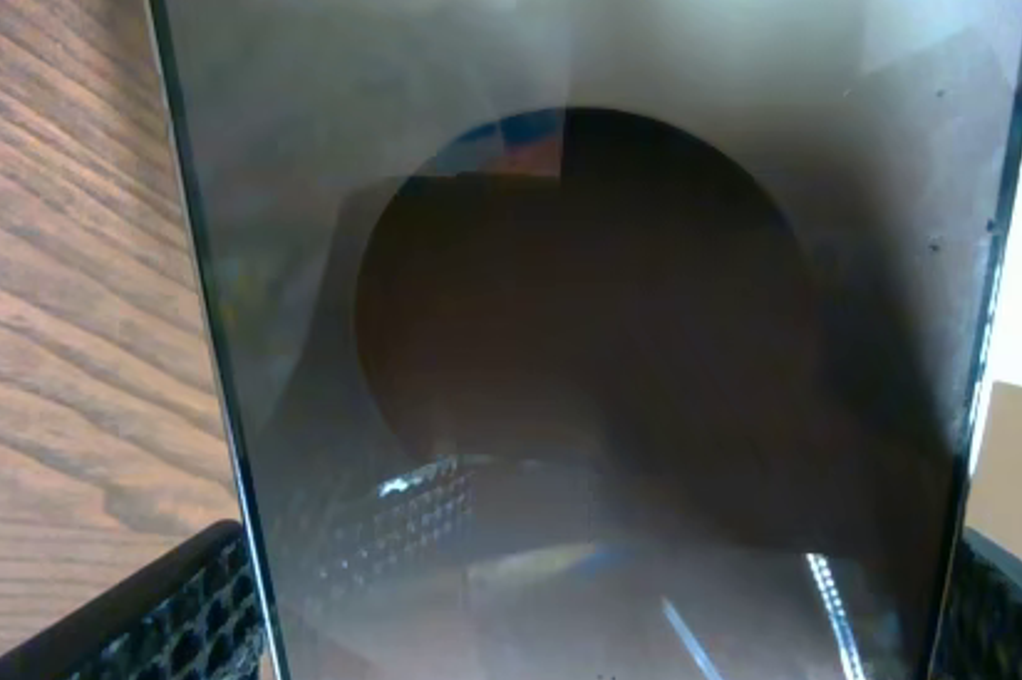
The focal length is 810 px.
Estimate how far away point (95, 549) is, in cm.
24.4
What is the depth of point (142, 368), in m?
0.245
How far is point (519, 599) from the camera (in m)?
0.090
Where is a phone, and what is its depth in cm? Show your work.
Position in the image: (599, 83)
Edges: (202, 285), (993, 285)
Size in the image = 993 − 202 = 791 px
Real size ≈ 7.7 cm
Distance from the camera = focal length × real size / size in the image = 810 × 7.7 / 791 = 7.9 cm
